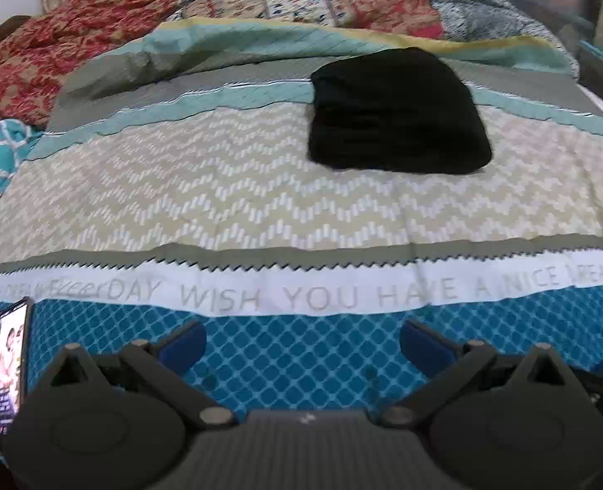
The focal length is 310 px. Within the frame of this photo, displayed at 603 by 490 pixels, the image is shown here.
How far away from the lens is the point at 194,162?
330 millimetres

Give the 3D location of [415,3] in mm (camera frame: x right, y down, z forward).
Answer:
(259, -558, 513)

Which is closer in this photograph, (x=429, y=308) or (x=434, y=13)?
(x=429, y=308)

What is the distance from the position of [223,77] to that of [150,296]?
17.67 inches

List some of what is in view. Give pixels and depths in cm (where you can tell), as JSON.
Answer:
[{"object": "phone", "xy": [9, 364]}, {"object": "whole bed", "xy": [258, 198], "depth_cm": 28.8}, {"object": "black pants", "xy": [396, 111], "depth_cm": 29.3}]

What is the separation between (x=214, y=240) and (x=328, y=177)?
0.130m

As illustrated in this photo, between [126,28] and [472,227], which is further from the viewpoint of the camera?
[126,28]

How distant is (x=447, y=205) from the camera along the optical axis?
0.272 meters

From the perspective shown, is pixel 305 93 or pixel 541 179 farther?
pixel 305 93

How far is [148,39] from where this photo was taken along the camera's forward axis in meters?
0.514

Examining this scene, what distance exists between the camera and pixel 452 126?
0.273m

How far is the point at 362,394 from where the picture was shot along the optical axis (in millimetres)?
172

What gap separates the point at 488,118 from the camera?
1.195ft

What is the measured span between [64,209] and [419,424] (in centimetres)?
42.3

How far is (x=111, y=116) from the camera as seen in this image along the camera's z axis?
47.4cm

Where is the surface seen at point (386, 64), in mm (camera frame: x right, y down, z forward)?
(110, -235, 342)

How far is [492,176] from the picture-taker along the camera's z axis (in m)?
0.292

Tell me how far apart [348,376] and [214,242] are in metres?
0.152
